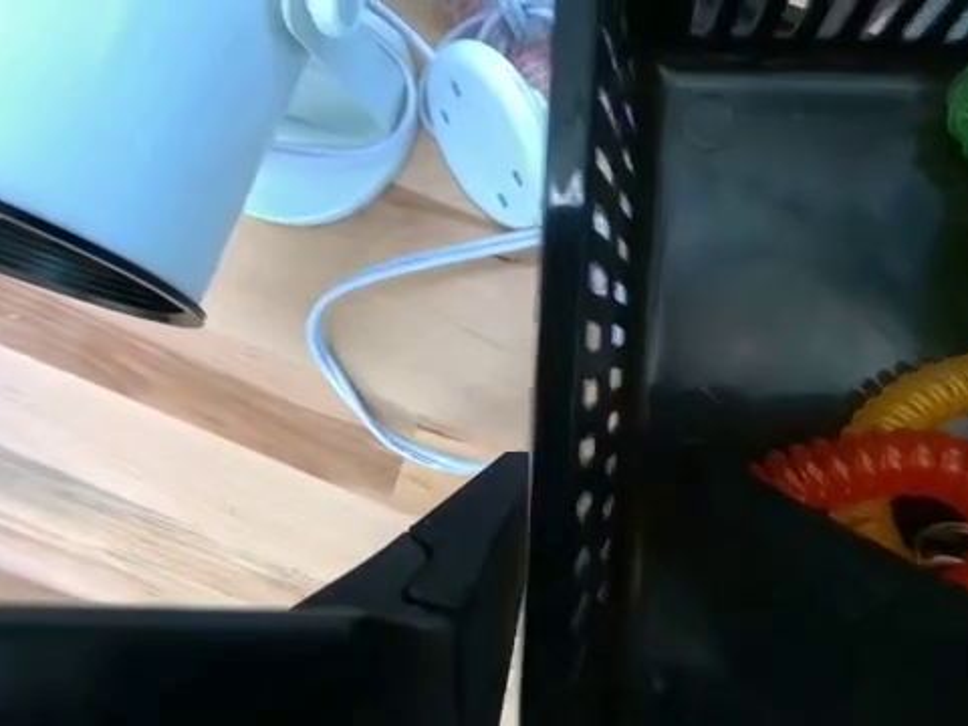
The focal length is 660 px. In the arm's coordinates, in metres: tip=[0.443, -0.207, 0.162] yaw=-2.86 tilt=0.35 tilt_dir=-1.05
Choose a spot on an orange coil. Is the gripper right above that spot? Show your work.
Orange coil: pixel (835, 474)
Spot straight below the gripper: (611, 468)
Offset right in the image ≈ 0.035 m
Offset up in the image ≈ 0.001 m
Image right, in the arm's axes = (cos(yaw), sin(yaw)) = (cos(-2.86), sin(-2.86)) = (-0.961, -0.278)
Image up, in the arm's axes = (-sin(yaw), cos(yaw)) = (0.278, -0.961)
Move = offset right × image right + offset up × image up = 0.035 × (-0.961, -0.278) + 0.001 × (0.278, -0.961) = (-0.033, -0.011) m
New position = tip + move = (0.443, -0.207) + (-0.033, -0.011) = (0.410, -0.218) m
Length of the move = √((-0.033)² + (-0.011)²) = 0.035 m
Lined up (within 0.02 m)? 0.035 ≥ 0.02, so no
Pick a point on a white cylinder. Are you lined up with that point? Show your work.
White cylinder: pixel (91, 107)
Spot straight below the gripper: (611, 468)
Offset right in the image ≈ -0.102 m
Offset up in the image ≈ 0.069 m
Image right, in the arm's axes = (cos(yaw), sin(yaw)) = (cos(-2.86), sin(-2.86)) = (-0.961, -0.278)
Image up, in the arm's axes = (-sin(yaw), cos(yaw)) = (0.278, -0.961)
Move = offset right × image right + offset up × image up = -0.102 × (-0.961, -0.278) + 0.069 × (0.278, -0.961) = (0.117, -0.038) m
New position = tip + move = (0.443, -0.207) + (0.117, -0.038) = (0.560, -0.245) m
Length of the move = √(0.117² + (-0.038)²) = 0.123 m
Lined up (within 0.02 m)? 0.123 ≥ 0.02, so no
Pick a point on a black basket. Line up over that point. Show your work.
Black basket: pixel (769, 204)
Spot straight below the gripper: (611, 468)
Offset right in the image ≈ 0.028 m
Offset up in the image ≈ 0.047 m
Image right, in the arm's axes = (cos(yaw), sin(yaw)) = (cos(-2.86), sin(-2.86)) = (-0.961, -0.278)
Image up, in the arm's axes = (-sin(yaw), cos(yaw)) = (0.278, -0.961)
Move = offset right × image right + offset up × image up = 0.028 × (-0.961, -0.278) + 0.047 × (0.278, -0.961) = (-0.014, -0.053) m
New position = tip + move = (0.443, -0.207) + (-0.014, -0.053) = (0.429, -0.260) m
Length of the move = √((-0.014)² + (-0.053)²) = 0.055 m
Lined up to begin with (within 0.02 m)? 0.055 ≥ 0.02, so no
